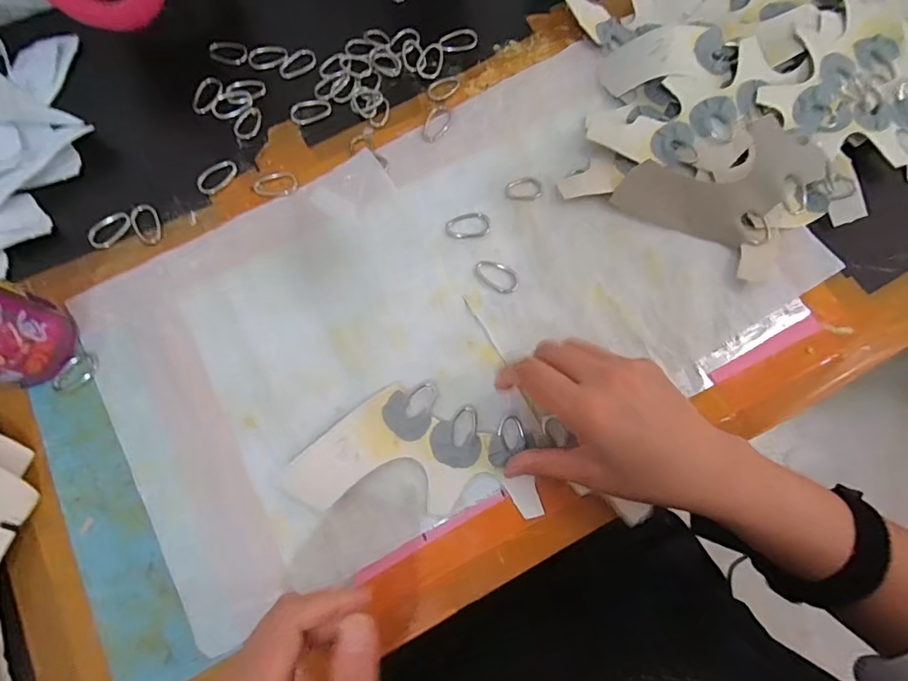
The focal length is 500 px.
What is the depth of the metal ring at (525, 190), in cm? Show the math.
Edges: (504, 189), (542, 189)
Real span ≈ 3.0 cm
Apparent span = 542 - 504 = 38 px
Distance from the camera = focal length * real span / apparent span = 500 * 3.0 / 38 = 39.5 cm
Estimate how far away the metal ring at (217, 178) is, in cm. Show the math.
Edges: (198, 190), (236, 164)
Real span ≈ 3.7 cm
Apparent span = sqrt((236 - 198)^2 + (190 - 164)^2) = 46 px
Distance from the camera = focal length * real span / apparent span = 500 * 3.7 / 46 = 40.2 cm
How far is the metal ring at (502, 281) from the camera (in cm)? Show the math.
Edges: (474, 265), (517, 286)
Real span ≈ 3.6 cm
Apparent span = sqrt((517 - 474)^2 + (286 - 265)^2) = 48 px
Distance from the camera = focal length * real span / apparent span = 500 * 3.6 / 48 = 37.5 cm
